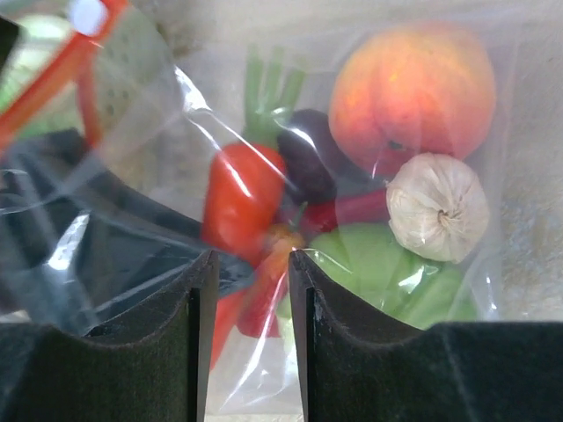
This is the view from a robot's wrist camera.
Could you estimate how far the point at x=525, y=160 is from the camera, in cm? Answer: 21.4 centimeters.
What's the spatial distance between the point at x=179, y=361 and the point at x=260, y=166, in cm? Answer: 13.9 centimeters.
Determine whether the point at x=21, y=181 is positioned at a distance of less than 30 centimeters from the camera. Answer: Yes.
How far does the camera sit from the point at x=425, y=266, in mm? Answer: 202 millimeters.
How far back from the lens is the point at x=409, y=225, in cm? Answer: 18.6 centimeters.
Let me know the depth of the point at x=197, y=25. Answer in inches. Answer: 12.3 inches.
